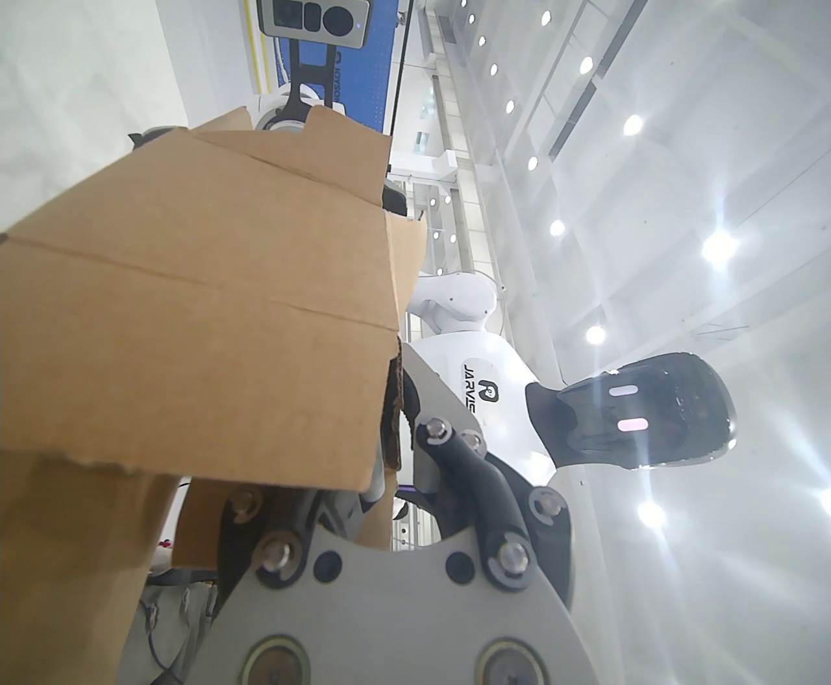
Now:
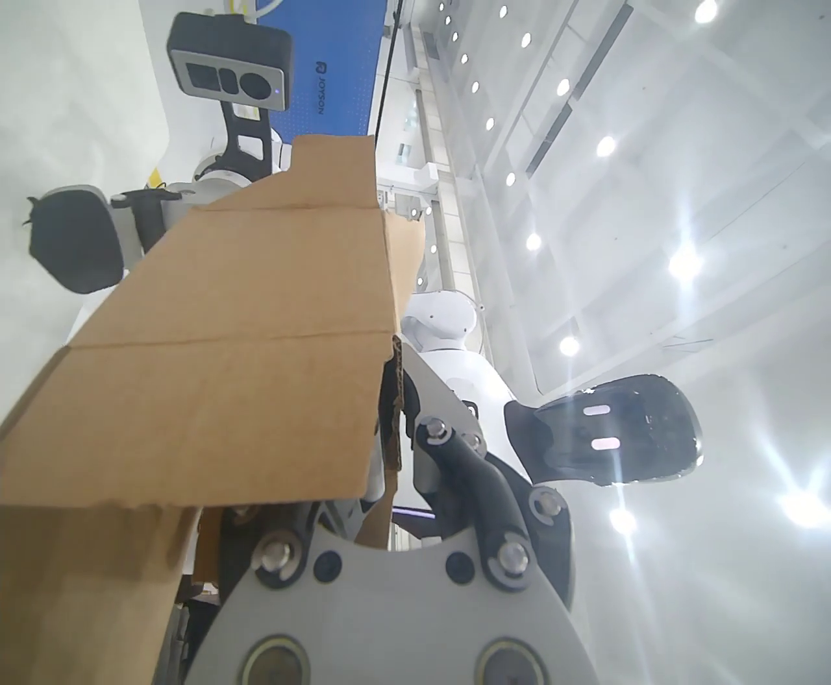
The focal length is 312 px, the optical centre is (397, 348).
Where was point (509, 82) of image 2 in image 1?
[530, 62]
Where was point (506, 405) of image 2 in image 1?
[528, 386]
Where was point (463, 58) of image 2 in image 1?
[481, 41]
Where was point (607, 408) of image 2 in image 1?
[635, 389]
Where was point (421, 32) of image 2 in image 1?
[436, 17]
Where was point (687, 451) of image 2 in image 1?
[719, 432]
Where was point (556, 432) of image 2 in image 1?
[579, 414]
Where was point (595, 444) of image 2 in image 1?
[621, 425]
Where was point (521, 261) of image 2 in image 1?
[545, 247]
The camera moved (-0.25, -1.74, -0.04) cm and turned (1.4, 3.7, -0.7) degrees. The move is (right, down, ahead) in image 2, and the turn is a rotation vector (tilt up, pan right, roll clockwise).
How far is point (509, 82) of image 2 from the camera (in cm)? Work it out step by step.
Same point in image 1: (530, 62)
Lens distortion: too large to triangulate
Estimated depth ≈ 519.2 cm
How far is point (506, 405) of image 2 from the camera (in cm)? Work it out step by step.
Same point in image 1: (528, 386)
Lens distortion: small
With the camera's turn undone = (528, 386) rotated by (-1.4, -3.7, 0.7) degrees = (505, 394)
Shift in y = 394 − 405 = -11 px
Pixels from centre = 394 − 348 = 46 px
Depth = (focal length × move down − pixels from centre × move ahead) / shift = (312 × (-1.74) − 46 × (-0.04)) / (-11) = (-542.88 − (-1.84)) / (-11) = -541.04 / (-11) = 49.2 cm
